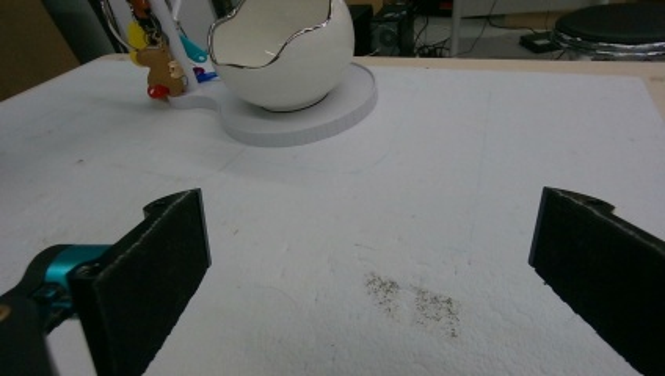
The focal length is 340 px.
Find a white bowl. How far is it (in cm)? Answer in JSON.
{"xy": [294, 63], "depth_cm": 27.0}
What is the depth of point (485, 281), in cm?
18.0
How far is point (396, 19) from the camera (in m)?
1.59
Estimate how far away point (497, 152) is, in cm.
25.9
